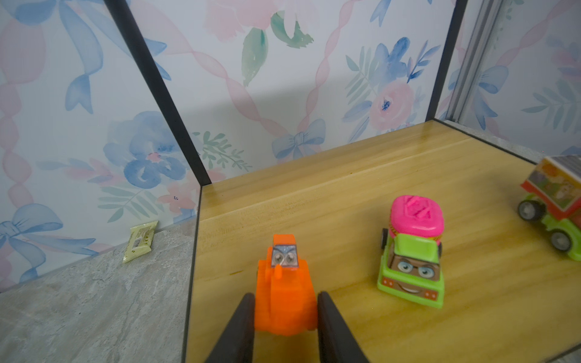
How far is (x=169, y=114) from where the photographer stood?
0.18 m

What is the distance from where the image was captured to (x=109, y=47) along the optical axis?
0.30m

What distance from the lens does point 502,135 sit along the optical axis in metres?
0.55

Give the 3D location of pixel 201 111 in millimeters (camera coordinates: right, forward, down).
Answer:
(-160, 382, -131)

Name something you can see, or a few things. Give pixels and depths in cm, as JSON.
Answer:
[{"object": "orange car", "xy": [284, 299], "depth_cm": 8.1}, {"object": "pink-green car", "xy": [411, 251], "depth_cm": 10.1}]

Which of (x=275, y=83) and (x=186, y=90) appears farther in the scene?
(x=275, y=83)

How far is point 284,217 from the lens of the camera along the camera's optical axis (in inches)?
6.75

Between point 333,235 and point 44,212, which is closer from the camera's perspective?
point 333,235

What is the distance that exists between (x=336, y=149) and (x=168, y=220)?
413 mm

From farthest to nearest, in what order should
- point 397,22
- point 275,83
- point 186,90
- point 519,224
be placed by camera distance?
point 397,22
point 275,83
point 186,90
point 519,224

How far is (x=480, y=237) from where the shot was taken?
0.435 ft

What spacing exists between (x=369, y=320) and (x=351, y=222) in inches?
2.51

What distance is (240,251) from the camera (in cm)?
15.2

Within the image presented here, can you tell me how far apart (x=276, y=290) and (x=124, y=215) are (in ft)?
1.56

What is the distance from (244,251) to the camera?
15.3 cm

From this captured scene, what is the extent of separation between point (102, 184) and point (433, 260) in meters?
0.50

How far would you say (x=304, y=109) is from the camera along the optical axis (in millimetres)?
457

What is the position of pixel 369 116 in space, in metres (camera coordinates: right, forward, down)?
(0.219, 0.532, -0.171)
